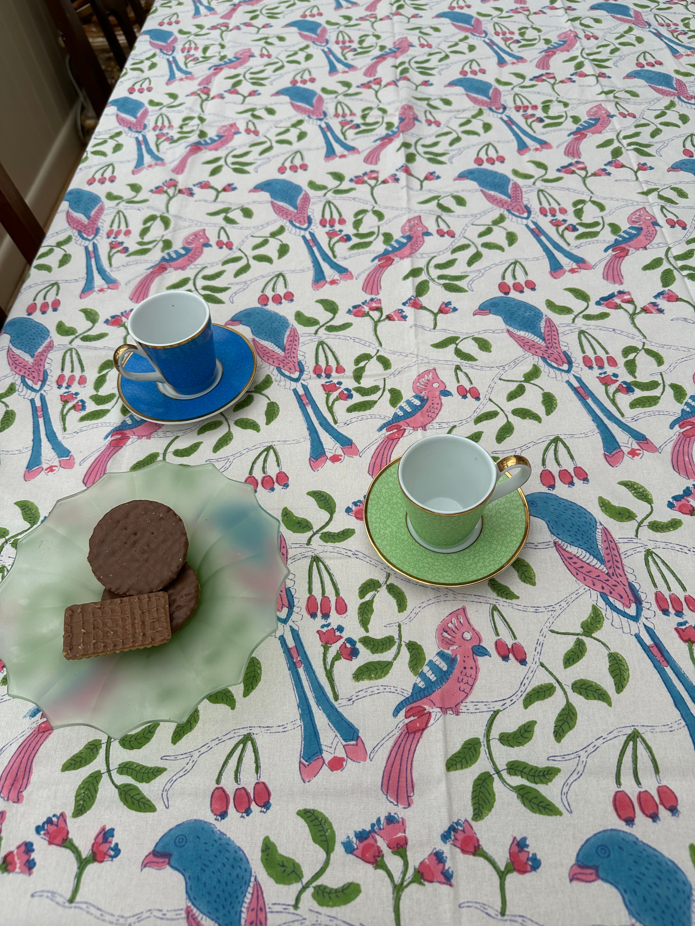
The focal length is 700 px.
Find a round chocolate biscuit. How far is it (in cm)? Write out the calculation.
Position in the image: (138, 547)
Endpoints: (94, 573), (183, 521)
Apparent size = sqrt((183 - 94)^2 + (573 - 521)^2) = 103 px
Actual size: about 6.5 cm
Distance = focal length * actual size / apparent size = 700 * 6.5 / 103 = 44.2 cm
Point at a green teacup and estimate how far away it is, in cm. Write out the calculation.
Position in the image: (453, 489)
Endpoints: (408, 523), (524, 456)
Apparent size = sqrt((524 - 408)^2 + (523 - 456)^2) = 134 px
Actual size: about 9.0 cm
Distance = focal length * actual size / apparent size = 700 * 9.0 / 134 = 47.0 cm
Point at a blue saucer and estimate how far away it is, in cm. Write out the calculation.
Position in the image: (200, 406)
Endpoints: (127, 407), (255, 360)
Apparent size = sqrt((255 - 127)^2 + (407 - 360)^2) = 136 px
Actual size: about 11.1 cm
Distance = focal length * actual size / apparent size = 700 * 11.1 / 136 = 57.1 cm
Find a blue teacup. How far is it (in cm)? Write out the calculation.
Position in the image: (173, 344)
Endpoints: (150, 296), (197, 395)
Apparent size = sqrt((197 - 150)^2 + (395 - 296)^2) = 110 px
Actual size: about 8.7 cm
Distance = focal length * actual size / apparent size = 700 * 8.7 / 110 = 55.4 cm
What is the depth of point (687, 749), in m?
0.415
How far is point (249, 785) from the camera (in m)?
0.418
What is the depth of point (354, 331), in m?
0.613
